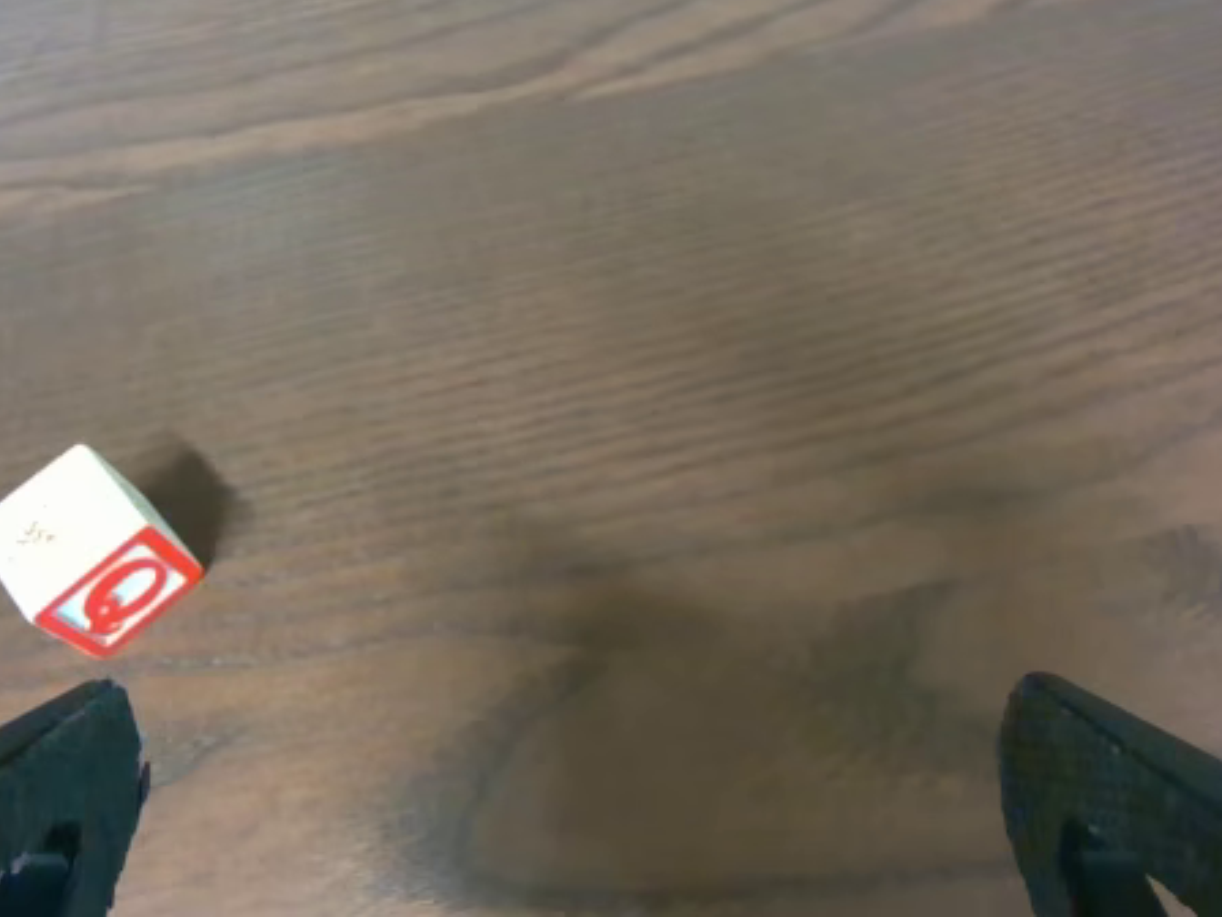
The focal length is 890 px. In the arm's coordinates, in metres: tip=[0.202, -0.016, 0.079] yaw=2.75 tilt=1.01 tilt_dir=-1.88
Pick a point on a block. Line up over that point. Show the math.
Block: at (94, 566)
Spot straight below the gripper: (611, 858)
Gap right in the image ≈ -0.107 m
Gap up in the image ≈ 0.052 m
Image right, in the arm's axes = (cos(yaw), sin(yaw)) = (cos(2.75), sin(2.75)) = (-0.924, 0.382)
Image up, in the arm's axes = (-sin(yaw), cos(yaw)) = (-0.382, -0.924)
Move = gap right × image right + gap up × image up = -0.107 × (-0.924, 0.382) + 0.052 × (-0.382, -0.924) = (0.079, -0.089) m
Target = tip + move = (0.202, -0.016) + (0.079, -0.089) = (0.281, -0.105) m
Length of the move = √(0.079² + (-0.089)²) = 0.119 m
Lined up already (within 0.02 m)? 0.119 ≥ 0.02, so no
